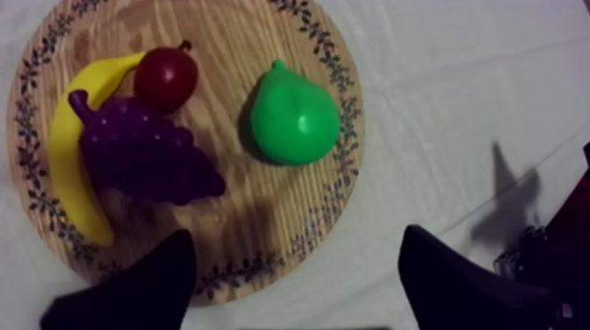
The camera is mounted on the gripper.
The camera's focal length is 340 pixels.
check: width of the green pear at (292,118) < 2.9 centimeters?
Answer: no
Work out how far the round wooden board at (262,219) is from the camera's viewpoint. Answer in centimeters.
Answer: about 29.2 centimeters
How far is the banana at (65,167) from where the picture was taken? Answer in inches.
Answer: about 8.1 inches
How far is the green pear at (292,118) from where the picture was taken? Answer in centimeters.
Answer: about 24.1 centimeters
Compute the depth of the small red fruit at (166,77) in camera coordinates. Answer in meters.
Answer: about 0.227 meters
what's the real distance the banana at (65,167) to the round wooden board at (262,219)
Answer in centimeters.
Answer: about 17.0 centimeters
